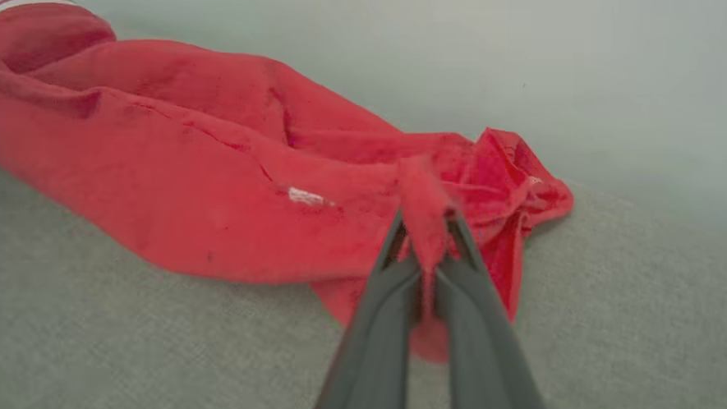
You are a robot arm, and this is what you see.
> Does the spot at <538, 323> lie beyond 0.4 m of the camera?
nope
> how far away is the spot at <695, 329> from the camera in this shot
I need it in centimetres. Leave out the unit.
17.9
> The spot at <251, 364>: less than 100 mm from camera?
nope
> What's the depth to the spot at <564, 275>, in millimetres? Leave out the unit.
204
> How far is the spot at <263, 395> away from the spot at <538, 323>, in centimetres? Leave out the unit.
12.7
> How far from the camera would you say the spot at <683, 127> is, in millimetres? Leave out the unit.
294
